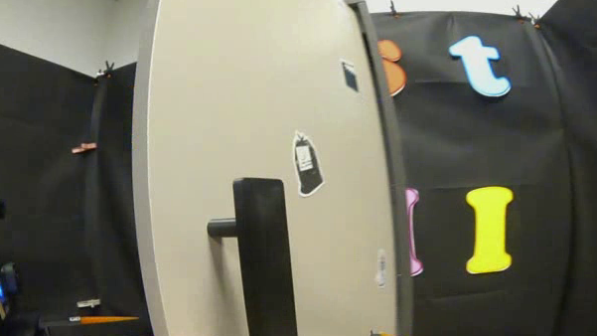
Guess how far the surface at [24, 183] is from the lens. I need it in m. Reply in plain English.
Around 0.820 m.
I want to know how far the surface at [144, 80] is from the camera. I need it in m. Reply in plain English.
Close to 0.129 m.
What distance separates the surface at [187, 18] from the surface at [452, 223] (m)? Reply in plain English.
Somewhere around 0.875 m.
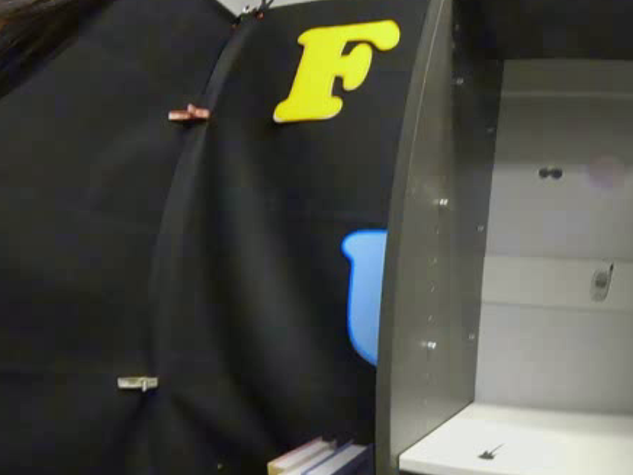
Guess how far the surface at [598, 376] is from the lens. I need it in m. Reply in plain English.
Around 0.482 m.
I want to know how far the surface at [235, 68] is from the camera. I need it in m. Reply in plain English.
Close to 1.158 m.
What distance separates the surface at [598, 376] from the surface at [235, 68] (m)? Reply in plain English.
Somewhere around 1.134 m.
